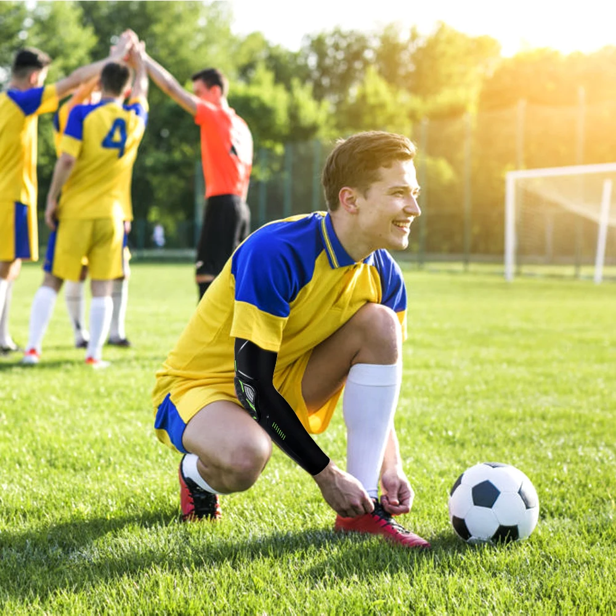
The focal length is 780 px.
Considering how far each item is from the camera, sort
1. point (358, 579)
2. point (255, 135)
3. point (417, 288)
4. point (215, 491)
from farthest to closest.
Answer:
point (255, 135)
point (417, 288)
point (215, 491)
point (358, 579)

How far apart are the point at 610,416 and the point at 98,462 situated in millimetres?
2924

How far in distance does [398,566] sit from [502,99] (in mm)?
42670

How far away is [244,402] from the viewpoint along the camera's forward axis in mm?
2385

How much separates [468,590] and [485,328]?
23.9 ft

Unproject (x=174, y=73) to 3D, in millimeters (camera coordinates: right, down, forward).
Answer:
(-7566, -13298, 44531)

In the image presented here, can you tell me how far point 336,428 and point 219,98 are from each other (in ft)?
12.2

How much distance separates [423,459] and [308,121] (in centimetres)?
3837

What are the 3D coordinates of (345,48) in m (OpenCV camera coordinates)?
(2.63, -18.30, 55.31)

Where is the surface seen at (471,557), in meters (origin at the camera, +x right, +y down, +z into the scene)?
(0.50, 0.77, 2.42)

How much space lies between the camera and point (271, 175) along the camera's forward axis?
2903 centimetres

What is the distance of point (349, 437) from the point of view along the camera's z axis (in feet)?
8.90

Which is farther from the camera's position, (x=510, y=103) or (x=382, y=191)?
(x=510, y=103)

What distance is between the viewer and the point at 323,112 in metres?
41.9

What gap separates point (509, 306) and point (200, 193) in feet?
66.5

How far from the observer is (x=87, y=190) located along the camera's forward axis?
20.1 ft

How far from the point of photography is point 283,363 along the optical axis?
9.21ft

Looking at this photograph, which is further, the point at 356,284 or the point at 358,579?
the point at 356,284

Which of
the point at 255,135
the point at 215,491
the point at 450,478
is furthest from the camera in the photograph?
the point at 255,135

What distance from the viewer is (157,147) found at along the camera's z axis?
41.4 metres

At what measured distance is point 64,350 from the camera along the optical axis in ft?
22.7

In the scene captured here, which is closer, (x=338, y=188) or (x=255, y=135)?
(x=338, y=188)

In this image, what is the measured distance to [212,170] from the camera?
6.86 metres
